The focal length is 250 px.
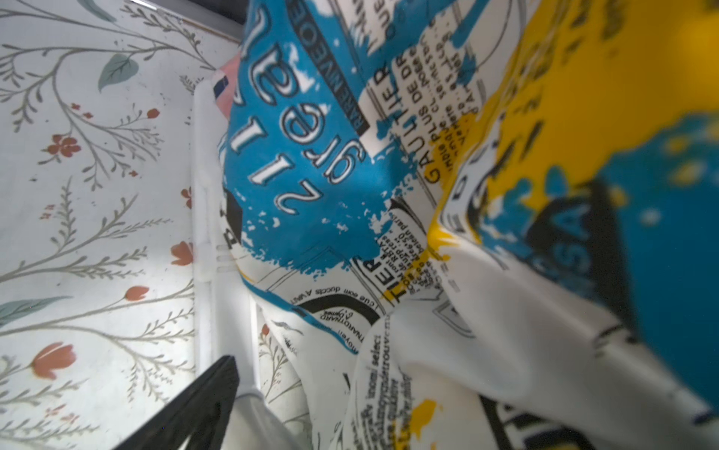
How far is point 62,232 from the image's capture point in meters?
0.14

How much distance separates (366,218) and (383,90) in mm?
55

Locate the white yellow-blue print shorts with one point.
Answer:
(428, 195)

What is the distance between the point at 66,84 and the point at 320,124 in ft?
0.59

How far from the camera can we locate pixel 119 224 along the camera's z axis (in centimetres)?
15.6

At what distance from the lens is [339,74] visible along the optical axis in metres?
0.09

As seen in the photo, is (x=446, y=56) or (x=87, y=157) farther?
(x=87, y=157)

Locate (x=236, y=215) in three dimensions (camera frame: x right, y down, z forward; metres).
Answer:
(-0.061, -0.004, 0.126)

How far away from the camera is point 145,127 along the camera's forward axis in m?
0.18

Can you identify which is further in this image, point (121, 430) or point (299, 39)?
point (121, 430)

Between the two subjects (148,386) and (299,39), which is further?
(148,386)

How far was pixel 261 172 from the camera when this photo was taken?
111mm

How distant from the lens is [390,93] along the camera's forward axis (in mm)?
98

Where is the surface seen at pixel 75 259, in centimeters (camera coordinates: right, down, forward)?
(-16.0, 1.9, 14.2)

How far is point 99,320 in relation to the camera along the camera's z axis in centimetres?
14.2

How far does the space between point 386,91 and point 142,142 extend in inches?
6.95

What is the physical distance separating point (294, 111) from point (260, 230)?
0.195 feet

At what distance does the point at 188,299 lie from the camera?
0.17m
